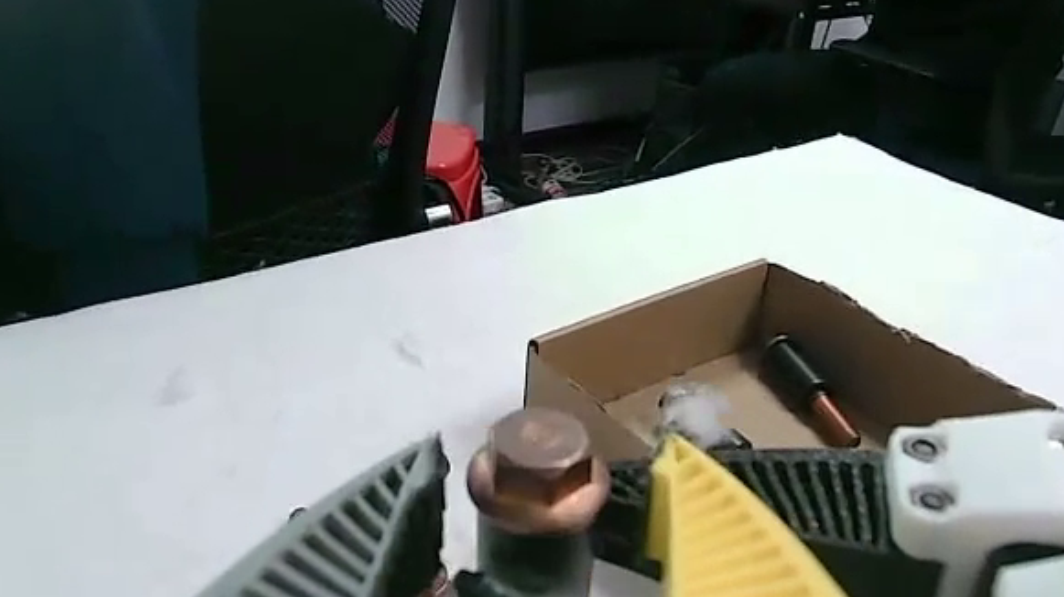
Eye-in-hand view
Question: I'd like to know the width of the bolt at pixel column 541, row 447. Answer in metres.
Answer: 0.015 metres

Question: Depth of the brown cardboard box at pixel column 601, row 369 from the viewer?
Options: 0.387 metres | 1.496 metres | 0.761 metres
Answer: 0.387 metres

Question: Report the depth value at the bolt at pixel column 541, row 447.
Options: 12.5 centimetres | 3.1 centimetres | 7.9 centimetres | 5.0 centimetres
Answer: 12.5 centimetres

